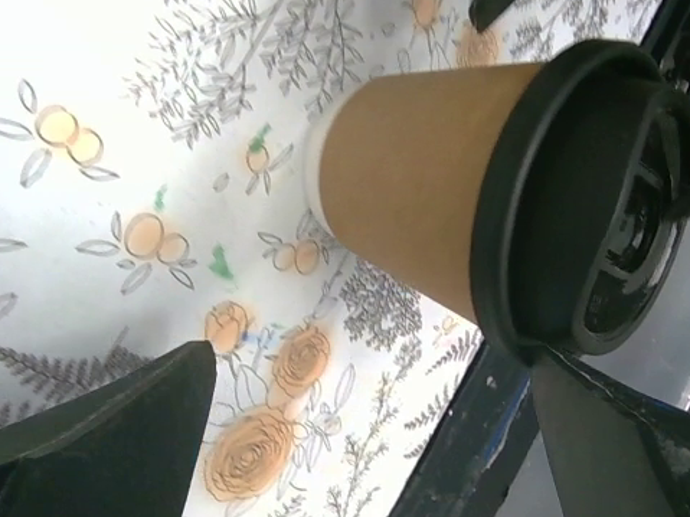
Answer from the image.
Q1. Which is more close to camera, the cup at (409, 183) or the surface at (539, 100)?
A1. The surface at (539, 100) is the nearer one.

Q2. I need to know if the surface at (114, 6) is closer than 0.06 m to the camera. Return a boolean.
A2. false

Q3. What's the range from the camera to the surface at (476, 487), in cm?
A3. That's 35.3 cm.

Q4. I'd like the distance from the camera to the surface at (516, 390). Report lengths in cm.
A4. Around 35.4 cm.

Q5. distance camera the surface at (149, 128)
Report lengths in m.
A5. It's about 0.160 m away.

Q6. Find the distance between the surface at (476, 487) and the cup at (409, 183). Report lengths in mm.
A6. approx 271 mm

